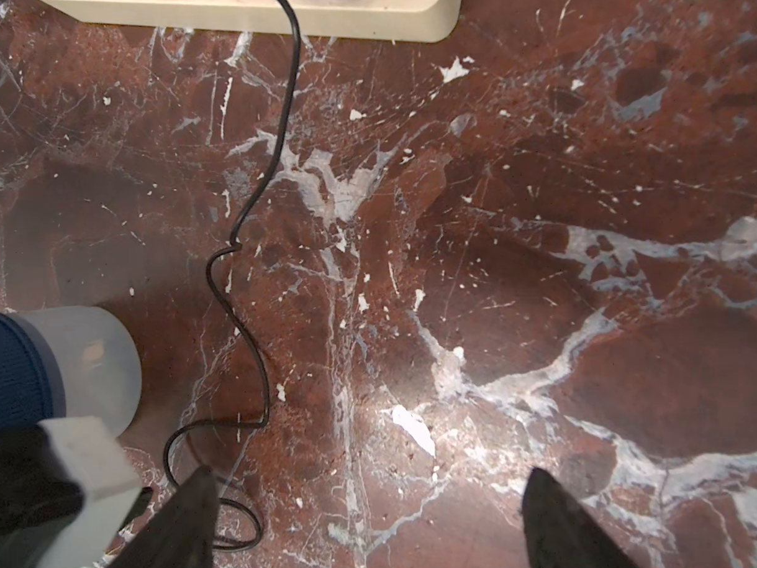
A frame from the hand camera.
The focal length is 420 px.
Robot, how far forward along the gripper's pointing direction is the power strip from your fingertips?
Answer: about 130 millimeters
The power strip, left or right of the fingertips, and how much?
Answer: right 15 millimeters
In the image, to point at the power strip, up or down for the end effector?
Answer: up
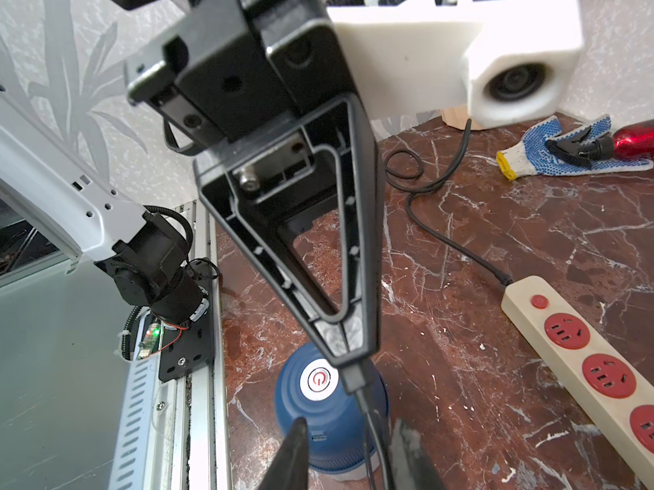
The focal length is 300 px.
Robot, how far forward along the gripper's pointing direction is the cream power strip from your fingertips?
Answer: about 91 millimeters
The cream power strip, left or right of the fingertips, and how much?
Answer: right 228 millimeters
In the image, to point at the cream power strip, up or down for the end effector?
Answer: down
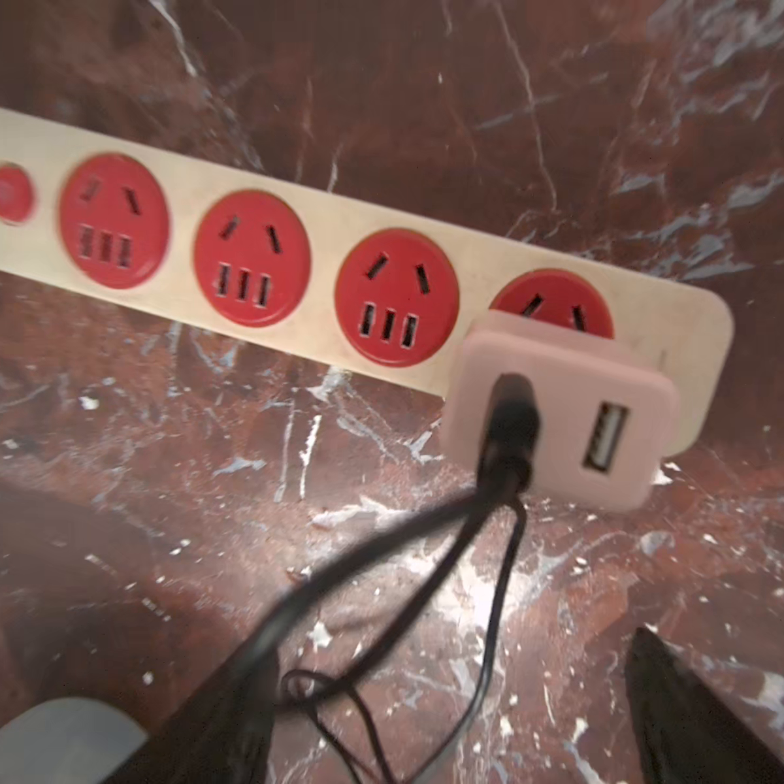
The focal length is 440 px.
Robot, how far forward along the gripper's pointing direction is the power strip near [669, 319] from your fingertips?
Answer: about 55 millimeters
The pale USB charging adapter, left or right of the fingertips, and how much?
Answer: right 28 millimeters
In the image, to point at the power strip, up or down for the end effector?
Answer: up
